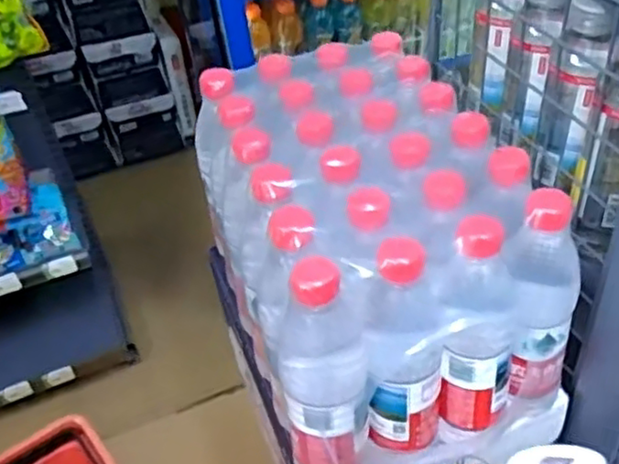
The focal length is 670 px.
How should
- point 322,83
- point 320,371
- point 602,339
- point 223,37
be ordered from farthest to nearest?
1. point 223,37
2. point 322,83
3. point 602,339
4. point 320,371

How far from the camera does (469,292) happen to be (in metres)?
0.47

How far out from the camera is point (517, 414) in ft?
1.88

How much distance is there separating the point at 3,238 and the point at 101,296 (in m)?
0.35

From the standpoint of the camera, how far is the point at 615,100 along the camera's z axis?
1.555 feet

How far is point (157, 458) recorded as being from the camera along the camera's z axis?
181.2cm

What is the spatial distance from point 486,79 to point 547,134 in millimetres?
100

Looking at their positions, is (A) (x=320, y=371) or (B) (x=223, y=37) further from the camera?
(B) (x=223, y=37)

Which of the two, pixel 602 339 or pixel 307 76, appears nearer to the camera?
pixel 602 339

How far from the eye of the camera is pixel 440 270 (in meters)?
0.46

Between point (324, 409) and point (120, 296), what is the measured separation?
163.7 centimetres

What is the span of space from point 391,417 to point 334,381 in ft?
0.20

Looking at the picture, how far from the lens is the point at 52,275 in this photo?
169.7 centimetres

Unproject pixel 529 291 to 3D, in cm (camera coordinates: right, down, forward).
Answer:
(16.6, 4.5, 48.7)

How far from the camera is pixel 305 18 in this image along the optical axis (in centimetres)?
164.8

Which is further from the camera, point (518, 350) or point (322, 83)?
point (322, 83)

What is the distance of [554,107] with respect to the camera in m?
0.54

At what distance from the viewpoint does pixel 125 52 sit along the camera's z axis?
2.46 meters

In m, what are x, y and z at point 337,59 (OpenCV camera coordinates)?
(0.031, -0.176, 0.692)

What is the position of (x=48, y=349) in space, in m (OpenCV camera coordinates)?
(-0.728, 0.334, 1.979)

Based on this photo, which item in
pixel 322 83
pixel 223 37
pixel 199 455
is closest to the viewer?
pixel 322 83

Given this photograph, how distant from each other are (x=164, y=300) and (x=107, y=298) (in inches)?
6.10

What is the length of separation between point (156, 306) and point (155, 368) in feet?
0.62
